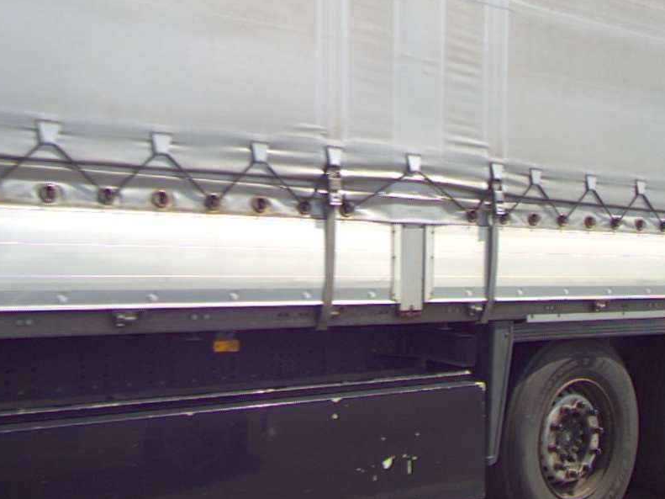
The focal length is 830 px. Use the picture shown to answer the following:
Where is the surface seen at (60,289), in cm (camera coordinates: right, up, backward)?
(-89, -13, -264)

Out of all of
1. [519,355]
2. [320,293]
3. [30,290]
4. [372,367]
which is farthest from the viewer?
[519,355]

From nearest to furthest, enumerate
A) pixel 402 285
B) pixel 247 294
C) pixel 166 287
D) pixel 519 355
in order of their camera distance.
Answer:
pixel 166 287 → pixel 247 294 → pixel 402 285 → pixel 519 355

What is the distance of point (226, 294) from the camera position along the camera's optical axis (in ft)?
9.88

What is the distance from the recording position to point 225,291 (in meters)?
3.01

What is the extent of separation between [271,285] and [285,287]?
0.21ft

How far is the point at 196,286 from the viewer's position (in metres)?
2.93

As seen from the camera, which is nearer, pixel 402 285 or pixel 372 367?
pixel 402 285

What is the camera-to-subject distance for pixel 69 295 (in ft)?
8.68

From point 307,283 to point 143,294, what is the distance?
2.34 feet

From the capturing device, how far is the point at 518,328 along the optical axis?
4.73 metres

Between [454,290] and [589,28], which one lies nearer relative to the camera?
[454,290]

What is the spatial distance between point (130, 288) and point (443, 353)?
1.98 meters

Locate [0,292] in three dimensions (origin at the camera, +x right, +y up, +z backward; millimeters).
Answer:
(-1046, -129, -2515)

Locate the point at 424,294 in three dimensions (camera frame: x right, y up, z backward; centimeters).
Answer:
(39, -19, -368)

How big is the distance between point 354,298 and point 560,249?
1.19m

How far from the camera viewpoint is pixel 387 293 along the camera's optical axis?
3493 millimetres

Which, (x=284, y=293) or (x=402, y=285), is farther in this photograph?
(x=402, y=285)

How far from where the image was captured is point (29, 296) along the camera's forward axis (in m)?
2.57

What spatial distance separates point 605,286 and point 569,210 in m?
0.51

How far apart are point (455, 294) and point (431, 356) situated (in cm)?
59

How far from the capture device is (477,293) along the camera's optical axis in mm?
3850

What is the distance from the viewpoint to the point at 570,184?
13.7ft
